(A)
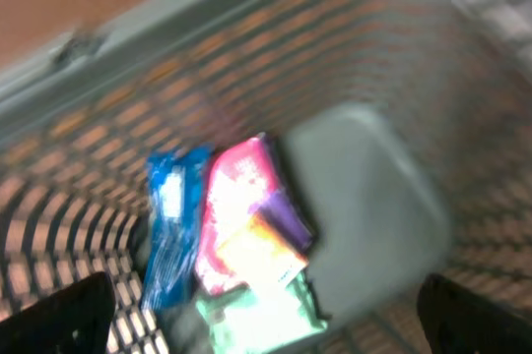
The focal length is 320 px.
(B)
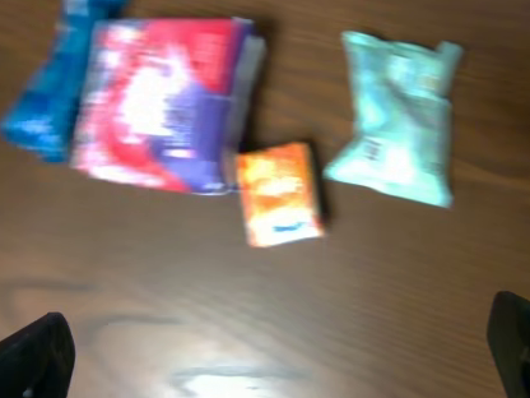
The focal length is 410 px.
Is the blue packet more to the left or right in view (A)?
left
